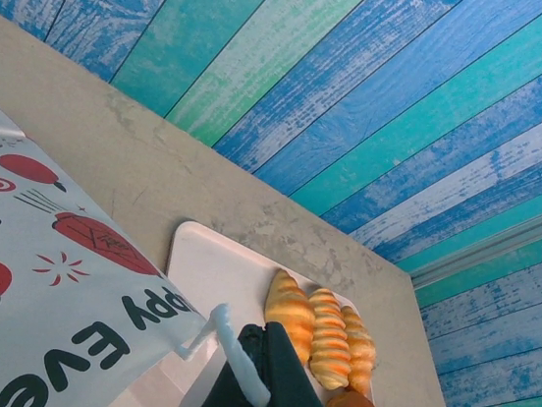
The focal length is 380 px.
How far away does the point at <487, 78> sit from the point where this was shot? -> Close to 59.0 cm.
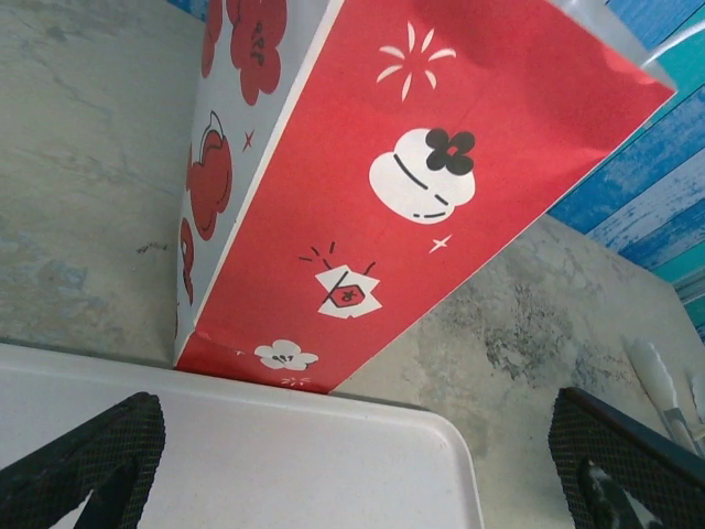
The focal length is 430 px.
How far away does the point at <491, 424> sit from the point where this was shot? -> Close to 38.0 cm.
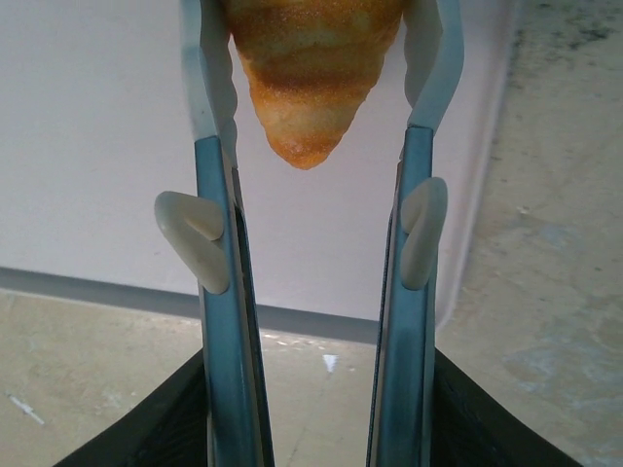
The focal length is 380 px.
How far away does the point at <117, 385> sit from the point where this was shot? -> Close to 27.0 cm.
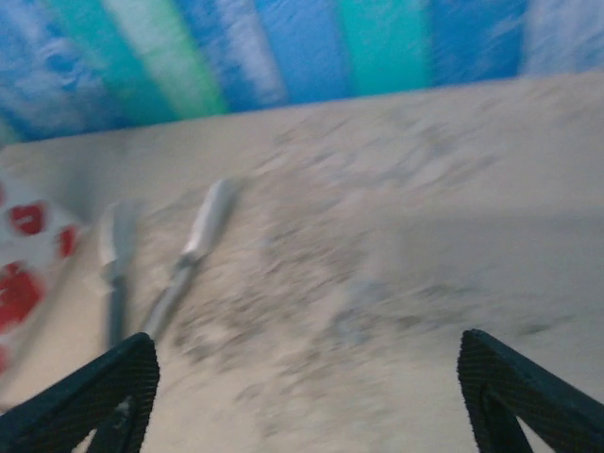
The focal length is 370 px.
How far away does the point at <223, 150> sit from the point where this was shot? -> Close to 47.8 cm.
